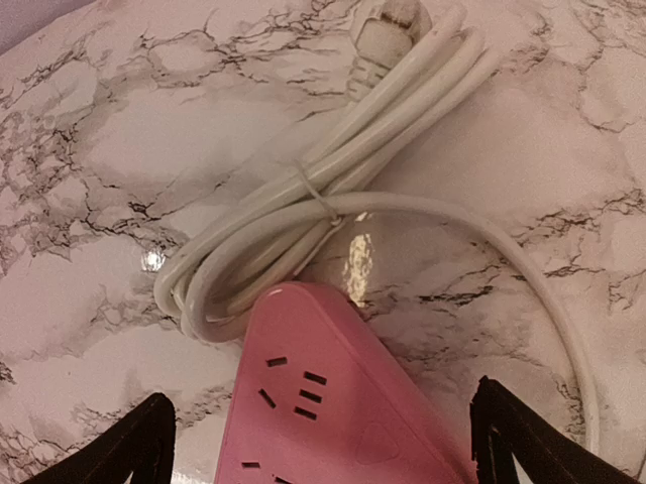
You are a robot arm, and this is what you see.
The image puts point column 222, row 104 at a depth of 6.4 in.
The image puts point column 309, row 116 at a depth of 6.0 in.
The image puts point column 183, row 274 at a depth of 4.6 in.
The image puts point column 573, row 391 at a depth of 4.4 in.
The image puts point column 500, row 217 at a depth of 5.1 in.
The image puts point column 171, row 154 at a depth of 6.5 in.
